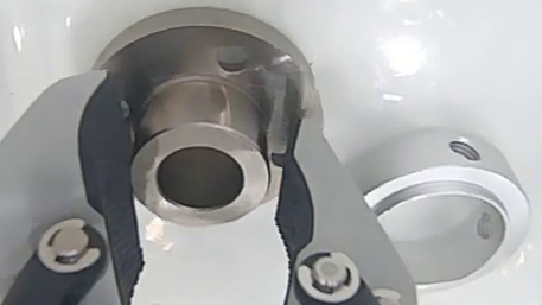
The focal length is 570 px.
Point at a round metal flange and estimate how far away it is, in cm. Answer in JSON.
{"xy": [216, 90], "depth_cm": 12.1}
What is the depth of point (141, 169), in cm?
12.2
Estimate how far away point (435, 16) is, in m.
0.12
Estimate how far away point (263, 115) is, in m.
0.12
